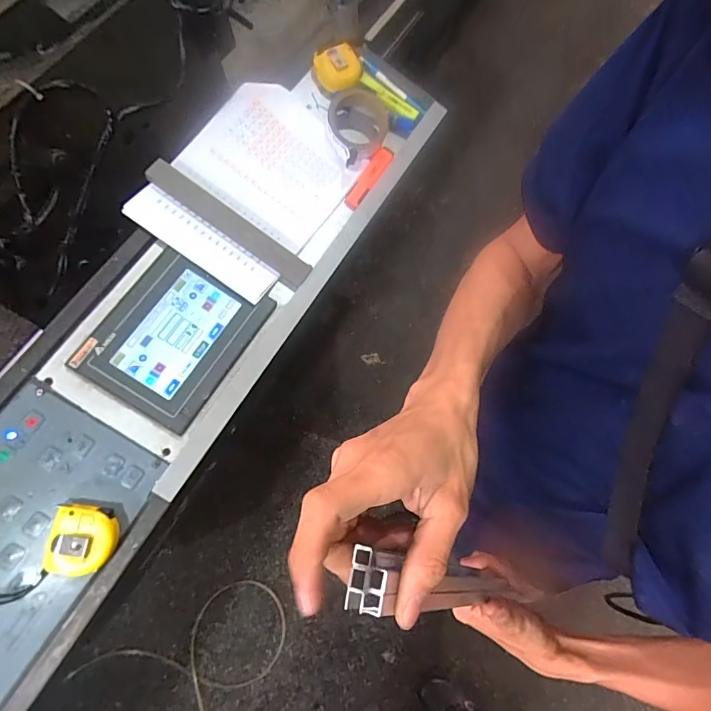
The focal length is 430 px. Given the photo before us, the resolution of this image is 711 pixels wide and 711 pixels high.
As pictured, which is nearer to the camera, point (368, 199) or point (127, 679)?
point (368, 199)

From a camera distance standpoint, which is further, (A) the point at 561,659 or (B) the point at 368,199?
(B) the point at 368,199

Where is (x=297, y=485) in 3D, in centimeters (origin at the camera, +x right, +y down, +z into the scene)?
(-19.5, 43.7, 143.6)

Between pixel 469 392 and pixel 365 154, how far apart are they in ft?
1.62

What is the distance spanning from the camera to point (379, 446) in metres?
0.24

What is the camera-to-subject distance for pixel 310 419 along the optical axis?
1486 mm

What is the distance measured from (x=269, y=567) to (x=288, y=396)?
0.54 meters

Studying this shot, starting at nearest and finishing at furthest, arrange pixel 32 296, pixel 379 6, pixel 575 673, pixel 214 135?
pixel 575 673, pixel 214 135, pixel 32 296, pixel 379 6

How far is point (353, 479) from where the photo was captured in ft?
0.70

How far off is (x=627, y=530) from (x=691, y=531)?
0.265 ft

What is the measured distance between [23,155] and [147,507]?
0.59 meters

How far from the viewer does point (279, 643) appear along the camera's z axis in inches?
49.56

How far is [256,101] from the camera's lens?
24.22 inches

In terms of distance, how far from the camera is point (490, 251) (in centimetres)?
41.5

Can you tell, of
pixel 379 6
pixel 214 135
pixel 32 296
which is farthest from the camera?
pixel 379 6

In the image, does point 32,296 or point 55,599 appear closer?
point 55,599

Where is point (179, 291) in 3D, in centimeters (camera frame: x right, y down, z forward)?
(-23.1, -8.4, 56.1)

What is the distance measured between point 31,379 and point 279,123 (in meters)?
0.48

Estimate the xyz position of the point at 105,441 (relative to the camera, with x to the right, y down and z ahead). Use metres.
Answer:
(-0.299, 0.103, 0.513)

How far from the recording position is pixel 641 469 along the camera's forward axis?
0.863 feet

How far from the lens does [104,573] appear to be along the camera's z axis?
481 millimetres

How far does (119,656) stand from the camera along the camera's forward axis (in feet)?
4.06

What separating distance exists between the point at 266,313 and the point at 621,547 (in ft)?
1.50
